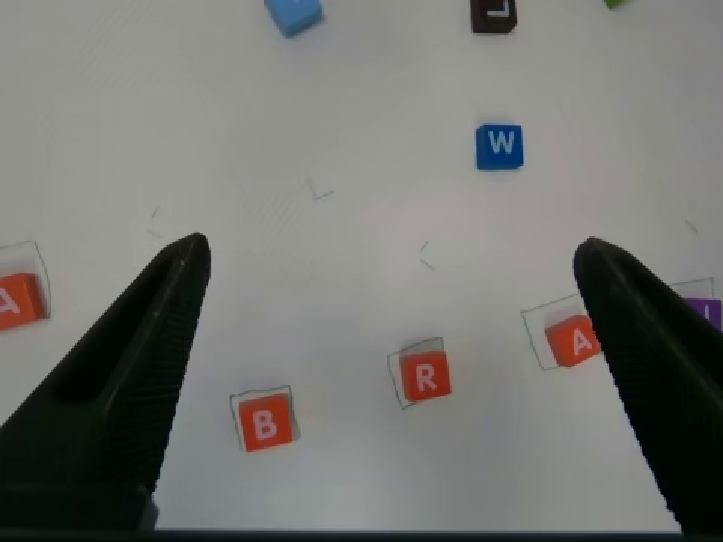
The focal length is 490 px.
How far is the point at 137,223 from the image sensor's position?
1.014 feet

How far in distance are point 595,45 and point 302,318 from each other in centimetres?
31.5

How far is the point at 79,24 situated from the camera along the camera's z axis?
0.308m

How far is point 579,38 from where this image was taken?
0.384 metres

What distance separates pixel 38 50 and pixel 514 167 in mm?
329

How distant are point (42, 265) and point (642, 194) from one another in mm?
436

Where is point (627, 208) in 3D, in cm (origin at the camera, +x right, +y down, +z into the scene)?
(20.9, -4.9, 38.6)

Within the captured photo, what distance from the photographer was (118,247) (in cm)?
30.6

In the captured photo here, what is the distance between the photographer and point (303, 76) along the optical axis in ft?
1.103

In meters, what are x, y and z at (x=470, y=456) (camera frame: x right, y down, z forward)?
(0.078, 0.132, 0.347)

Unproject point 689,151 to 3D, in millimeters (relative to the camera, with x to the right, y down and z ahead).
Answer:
(269, -98, 401)

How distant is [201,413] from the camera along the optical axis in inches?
12.22

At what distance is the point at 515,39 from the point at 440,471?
32.5 centimetres

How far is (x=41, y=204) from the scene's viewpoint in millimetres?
298

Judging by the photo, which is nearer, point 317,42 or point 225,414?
point 225,414

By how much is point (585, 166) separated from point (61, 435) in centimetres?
39.4

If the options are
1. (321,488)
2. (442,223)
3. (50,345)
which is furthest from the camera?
(442,223)

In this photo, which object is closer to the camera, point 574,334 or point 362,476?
point 362,476

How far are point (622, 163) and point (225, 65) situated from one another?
1.017ft

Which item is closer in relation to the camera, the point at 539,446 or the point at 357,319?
the point at 357,319

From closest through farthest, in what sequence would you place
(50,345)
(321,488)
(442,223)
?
(50,345) → (321,488) → (442,223)

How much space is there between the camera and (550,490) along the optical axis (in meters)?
0.358

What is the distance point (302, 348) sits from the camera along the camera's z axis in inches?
12.85
